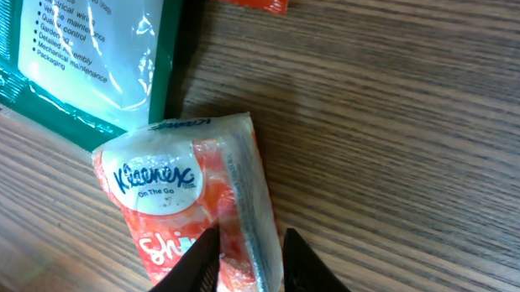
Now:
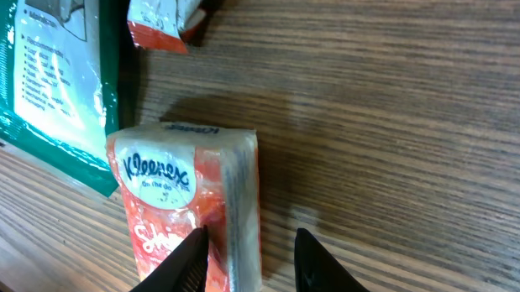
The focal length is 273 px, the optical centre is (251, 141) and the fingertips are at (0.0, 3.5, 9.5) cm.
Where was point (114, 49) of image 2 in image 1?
out of view
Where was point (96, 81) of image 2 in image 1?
[149, 37]
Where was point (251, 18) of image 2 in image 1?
out of view
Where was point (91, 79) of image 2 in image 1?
[144, 34]
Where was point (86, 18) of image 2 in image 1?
out of view
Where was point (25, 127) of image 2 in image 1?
[28, 89]
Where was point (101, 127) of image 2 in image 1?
[144, 96]
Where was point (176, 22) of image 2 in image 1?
out of view
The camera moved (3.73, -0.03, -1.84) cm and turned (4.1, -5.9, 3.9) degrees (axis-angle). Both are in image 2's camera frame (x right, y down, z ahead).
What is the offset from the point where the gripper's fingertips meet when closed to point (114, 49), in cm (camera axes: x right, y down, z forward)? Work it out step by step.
Same point in image 1: out of view, so can't triangulate
Estimated depth: about 10.5 cm
Right of the camera = (x - centre x) * depth / focal length = (114 - 251) * 10.5 / 273 = -5.3 cm
Down from the camera = (y - centre y) * depth / focal length = (49 - 141) * 10.5 / 273 = -3.5 cm
Offset = (right, down, depth) - fingertips = (-5.3, -3.5, 10.5) - (0.0, 3.5, 9.5) = (-5.3, -7.0, 1.0) cm
If I closed now, would that point be between the fingertips? no
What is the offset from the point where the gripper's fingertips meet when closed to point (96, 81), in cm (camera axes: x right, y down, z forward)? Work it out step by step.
Same point in image 1: (149, 37)
Lens distortion: small
With the camera's turn undone = (149, 37) rotated by (-4.1, 5.9, -3.9) degrees = (176, 68)
Shift in x = 176 - 96 = 80 px
Pixels from centre = 176 - 251 = -75 px
Depth = (focal length * move right - pixels from centre * move ahead) / shift = (273 * 3.73 - (-75) * (-1.84)) / 80 = (1018.29 - 138) / 80 = 880.29 / 80 = 11.0 cm
Right of the camera = (x - centre x) * depth / focal length = (96 - 251) * 11.0 / 273 = -6.2 cm
Down from the camera = (y - centre y) * depth / focal length = (81 - 141) * 11.0 / 273 = -2.4 cm
Offset = (right, down, depth) - fingertips = (-6.2, -2.4, 11.0) - (0.0, 3.5, 9.5) = (-6.2, -5.9, 1.5) cm
If I closed now, would that point be between the fingertips? no
